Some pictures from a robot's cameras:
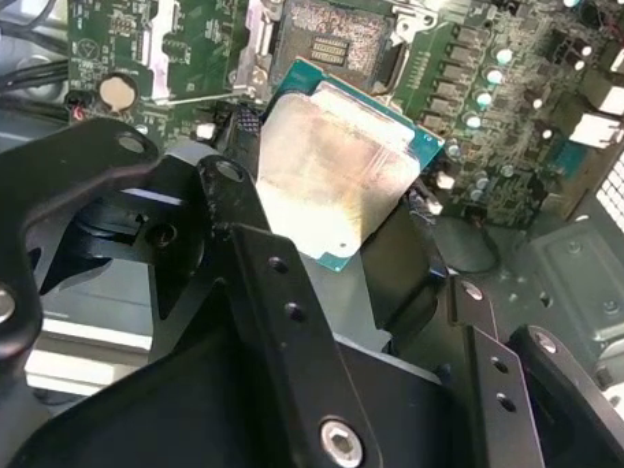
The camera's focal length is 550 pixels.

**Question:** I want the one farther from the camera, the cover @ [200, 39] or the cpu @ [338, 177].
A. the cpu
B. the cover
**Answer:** B

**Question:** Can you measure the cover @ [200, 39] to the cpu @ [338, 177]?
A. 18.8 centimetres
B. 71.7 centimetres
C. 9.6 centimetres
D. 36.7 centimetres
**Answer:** A

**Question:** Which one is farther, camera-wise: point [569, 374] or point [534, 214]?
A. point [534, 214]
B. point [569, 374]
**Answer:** A

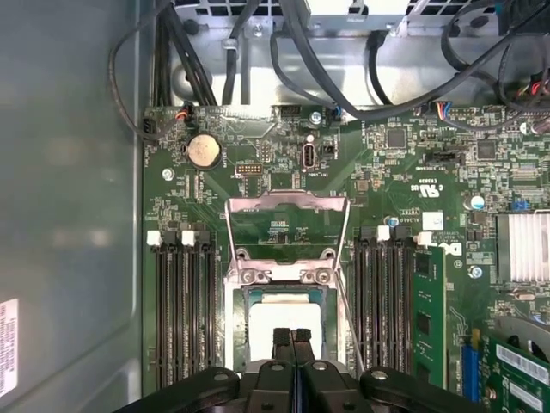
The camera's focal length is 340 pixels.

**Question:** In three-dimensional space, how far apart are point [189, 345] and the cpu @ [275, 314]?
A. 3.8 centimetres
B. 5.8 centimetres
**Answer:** B

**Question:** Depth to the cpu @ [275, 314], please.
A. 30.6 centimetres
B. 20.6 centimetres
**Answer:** B

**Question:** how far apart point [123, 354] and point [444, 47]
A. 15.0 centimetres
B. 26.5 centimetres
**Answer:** B

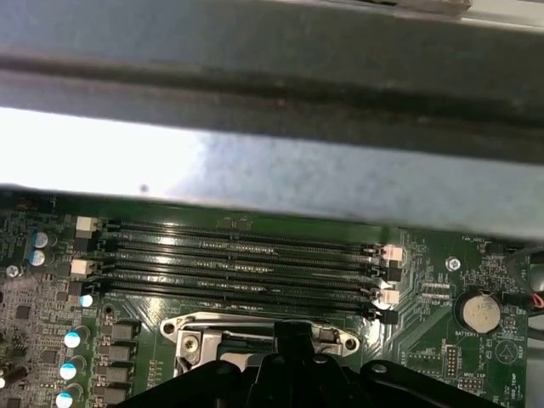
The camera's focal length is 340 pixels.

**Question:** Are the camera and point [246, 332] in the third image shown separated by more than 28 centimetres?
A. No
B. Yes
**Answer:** A

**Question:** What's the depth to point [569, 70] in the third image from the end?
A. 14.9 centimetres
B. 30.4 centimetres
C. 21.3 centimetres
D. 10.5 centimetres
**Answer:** B

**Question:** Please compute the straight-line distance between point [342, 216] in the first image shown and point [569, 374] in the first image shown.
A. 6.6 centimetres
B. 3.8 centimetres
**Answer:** A

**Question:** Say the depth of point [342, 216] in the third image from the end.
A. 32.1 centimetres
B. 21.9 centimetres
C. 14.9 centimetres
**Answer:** C

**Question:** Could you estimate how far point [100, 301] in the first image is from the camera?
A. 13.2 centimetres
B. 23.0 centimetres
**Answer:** B

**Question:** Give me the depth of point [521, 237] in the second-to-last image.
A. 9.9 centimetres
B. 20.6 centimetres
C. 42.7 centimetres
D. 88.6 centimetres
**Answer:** B

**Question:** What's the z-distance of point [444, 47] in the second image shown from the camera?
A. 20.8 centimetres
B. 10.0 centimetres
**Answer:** A

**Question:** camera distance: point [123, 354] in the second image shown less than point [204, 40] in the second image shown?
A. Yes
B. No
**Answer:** A

